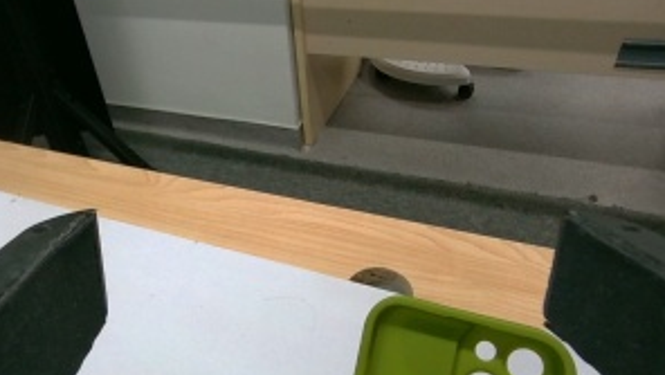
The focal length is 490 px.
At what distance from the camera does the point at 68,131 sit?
1509 mm

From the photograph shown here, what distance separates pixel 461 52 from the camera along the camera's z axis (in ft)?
4.298

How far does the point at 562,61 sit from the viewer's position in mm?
1248

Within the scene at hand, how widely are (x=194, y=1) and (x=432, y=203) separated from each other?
36.09 inches

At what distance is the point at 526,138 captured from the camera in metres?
1.667

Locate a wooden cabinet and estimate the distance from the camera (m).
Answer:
(526, 5), 1.193 m

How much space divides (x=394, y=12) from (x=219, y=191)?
0.985m

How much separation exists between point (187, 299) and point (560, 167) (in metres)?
1.438

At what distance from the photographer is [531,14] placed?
47.28 inches

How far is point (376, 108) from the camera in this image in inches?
73.24

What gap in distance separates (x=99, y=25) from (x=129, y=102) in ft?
0.960

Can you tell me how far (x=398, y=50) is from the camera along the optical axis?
4.462 ft

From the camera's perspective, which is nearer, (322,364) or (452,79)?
(322,364)

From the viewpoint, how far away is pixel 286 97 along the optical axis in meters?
1.544

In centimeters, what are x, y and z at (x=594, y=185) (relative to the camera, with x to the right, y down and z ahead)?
(73.8, -0.5, 146.4)

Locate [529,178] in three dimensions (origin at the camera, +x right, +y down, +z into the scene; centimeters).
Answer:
(57.3, -2.6, 150.0)

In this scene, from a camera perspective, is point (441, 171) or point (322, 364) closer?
point (322, 364)

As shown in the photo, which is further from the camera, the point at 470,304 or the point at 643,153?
the point at 643,153
